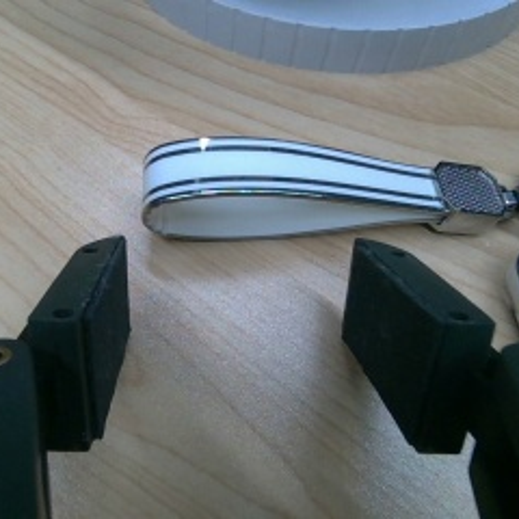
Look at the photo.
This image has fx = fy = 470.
Looking at the picture, what's the actual width of the white strap at (230, 187)?
Answer: 0.022 meters.
Give me the longest visible dimension of the white strap at (230, 187).
[A] 0.039 meters
[B] 0.072 meters
[C] 0.021 meters
Answer: [B] 0.072 meters
Tell me the distance from the viewpoint to the white strap at (230, 187).
[A] 0.103 meters
[B] 0.068 meters
Answer: [A] 0.103 meters
